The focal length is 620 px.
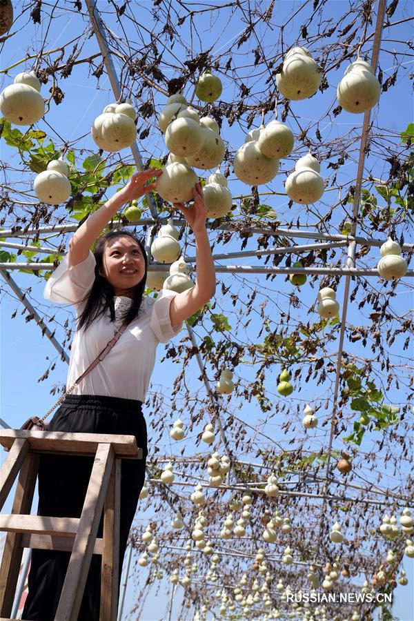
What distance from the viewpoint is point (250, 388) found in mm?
6270

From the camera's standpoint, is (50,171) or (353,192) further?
(353,192)

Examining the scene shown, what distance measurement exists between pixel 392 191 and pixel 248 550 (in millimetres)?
11127

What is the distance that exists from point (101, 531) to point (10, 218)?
273 cm

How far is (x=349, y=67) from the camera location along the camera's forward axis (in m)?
2.17

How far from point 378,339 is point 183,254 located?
2.03 meters

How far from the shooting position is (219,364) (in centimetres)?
580

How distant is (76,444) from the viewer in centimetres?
183

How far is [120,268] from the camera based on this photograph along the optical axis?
2365mm

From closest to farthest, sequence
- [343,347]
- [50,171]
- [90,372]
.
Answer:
1. [90,372]
2. [50,171]
3. [343,347]

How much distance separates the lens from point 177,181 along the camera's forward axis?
2.07 metres

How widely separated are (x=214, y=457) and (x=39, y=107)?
581 centimetres

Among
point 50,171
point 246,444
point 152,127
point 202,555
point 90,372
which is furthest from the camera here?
point 202,555

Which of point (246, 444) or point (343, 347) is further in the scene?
point (246, 444)

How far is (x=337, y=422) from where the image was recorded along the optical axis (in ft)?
19.8

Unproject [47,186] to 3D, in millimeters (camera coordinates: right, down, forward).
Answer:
(-683, -532, 2680)

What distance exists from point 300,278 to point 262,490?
517 centimetres

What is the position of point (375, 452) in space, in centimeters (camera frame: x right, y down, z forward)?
(224, 188, 830)

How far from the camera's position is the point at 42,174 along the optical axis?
2709mm

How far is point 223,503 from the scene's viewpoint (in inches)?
392

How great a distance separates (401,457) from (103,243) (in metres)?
6.55

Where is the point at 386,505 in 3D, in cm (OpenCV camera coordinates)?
(252, 273, 874)

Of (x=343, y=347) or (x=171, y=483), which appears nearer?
(x=343, y=347)
